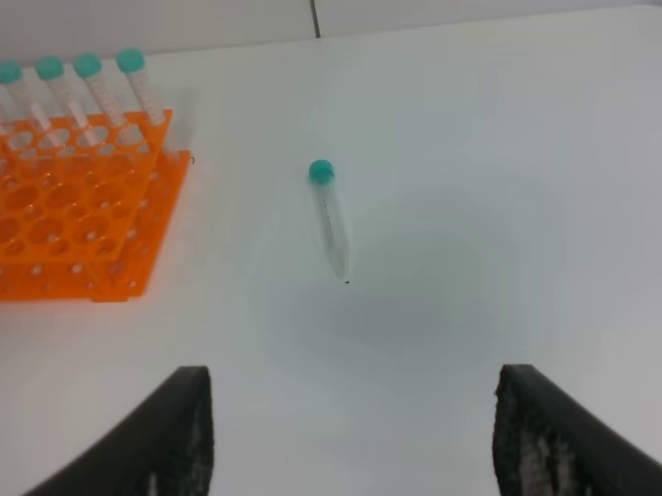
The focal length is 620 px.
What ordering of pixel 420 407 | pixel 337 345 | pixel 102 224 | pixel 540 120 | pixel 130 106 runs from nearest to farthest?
pixel 420 407 → pixel 337 345 → pixel 102 224 → pixel 540 120 → pixel 130 106

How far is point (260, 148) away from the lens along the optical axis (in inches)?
22.85

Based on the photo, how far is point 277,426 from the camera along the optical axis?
0.396m

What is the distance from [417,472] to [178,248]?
0.264m

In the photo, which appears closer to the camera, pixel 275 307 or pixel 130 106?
pixel 275 307

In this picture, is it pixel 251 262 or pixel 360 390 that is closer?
pixel 360 390

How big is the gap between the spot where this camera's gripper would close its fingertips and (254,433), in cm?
29.3

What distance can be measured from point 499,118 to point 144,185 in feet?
1.016

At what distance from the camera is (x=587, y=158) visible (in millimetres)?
505

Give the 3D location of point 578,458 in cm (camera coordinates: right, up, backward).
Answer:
(3.3, -2.7, -8.4)

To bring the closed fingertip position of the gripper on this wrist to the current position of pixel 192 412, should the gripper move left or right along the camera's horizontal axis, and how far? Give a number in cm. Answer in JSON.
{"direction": "left", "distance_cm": 2.7}

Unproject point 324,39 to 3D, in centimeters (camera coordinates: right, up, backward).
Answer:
(-0.5, 23.2, -68.3)

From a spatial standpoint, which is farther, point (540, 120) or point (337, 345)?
point (540, 120)

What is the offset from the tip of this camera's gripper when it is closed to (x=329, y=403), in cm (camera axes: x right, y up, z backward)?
(-0.4, -6.7, -28.1)

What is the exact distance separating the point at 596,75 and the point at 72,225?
18.37 inches

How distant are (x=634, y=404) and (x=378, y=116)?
333 mm

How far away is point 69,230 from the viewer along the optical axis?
46.1cm

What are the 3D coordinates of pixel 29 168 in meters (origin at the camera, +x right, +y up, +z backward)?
(-0.251, 0.070, -0.528)

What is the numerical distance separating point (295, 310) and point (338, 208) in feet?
0.343

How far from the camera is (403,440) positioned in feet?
1.237

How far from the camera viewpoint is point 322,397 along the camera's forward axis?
404mm

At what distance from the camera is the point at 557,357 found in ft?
1.301

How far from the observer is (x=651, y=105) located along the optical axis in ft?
1.753

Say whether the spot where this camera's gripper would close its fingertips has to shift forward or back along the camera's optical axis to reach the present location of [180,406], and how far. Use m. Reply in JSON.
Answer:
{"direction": "back", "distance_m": 0.022}

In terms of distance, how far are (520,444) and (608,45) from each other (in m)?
0.591

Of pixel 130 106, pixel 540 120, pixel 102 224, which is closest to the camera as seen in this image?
pixel 102 224

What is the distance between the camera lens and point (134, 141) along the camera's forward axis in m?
0.527
